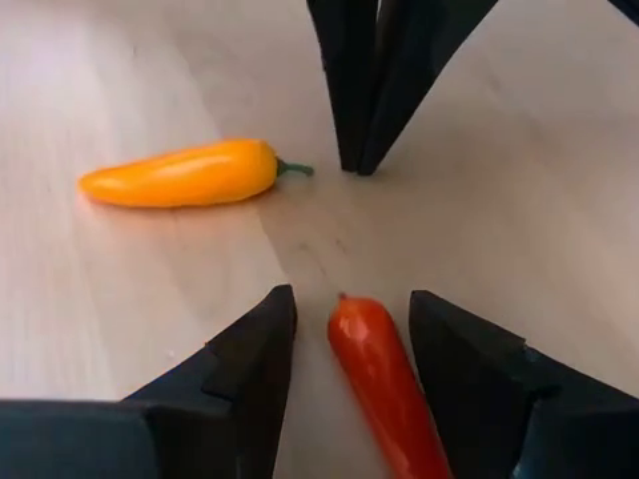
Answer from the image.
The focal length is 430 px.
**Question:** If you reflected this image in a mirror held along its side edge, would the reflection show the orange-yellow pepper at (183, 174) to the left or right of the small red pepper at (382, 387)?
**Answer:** right

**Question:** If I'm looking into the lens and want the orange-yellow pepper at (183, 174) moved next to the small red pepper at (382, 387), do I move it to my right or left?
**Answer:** left

